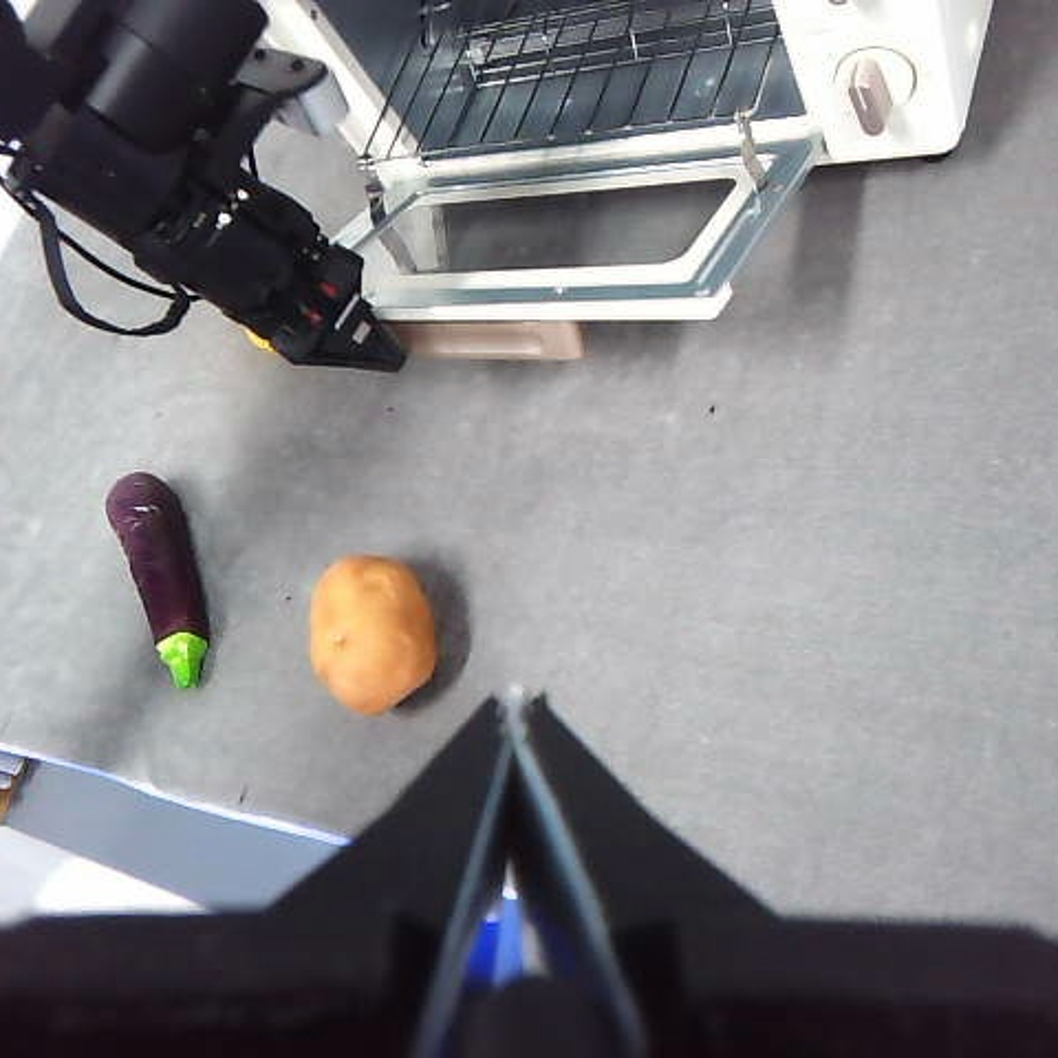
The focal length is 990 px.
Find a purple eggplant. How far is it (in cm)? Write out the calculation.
Location: (159, 580)
Edge pixels: (138, 589), (198, 567)
Size in the image = sqrt((198 - 138)**2 + (589 - 567)**2) = 64 px
Physical size ~ 3.9 cm
Depth = focal length * physical size / size in the image = 990 * 3.9 / 64 = 60.3 cm
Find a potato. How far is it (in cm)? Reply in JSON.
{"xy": [375, 633], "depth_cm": 49.3}
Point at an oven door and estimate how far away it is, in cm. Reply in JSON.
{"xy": [770, 208], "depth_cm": 49.5}
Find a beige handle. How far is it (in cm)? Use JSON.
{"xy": [486, 338], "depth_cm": 56.7}
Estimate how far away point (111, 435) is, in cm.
76.1
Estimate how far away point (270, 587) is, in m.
0.615
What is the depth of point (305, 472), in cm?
64.5
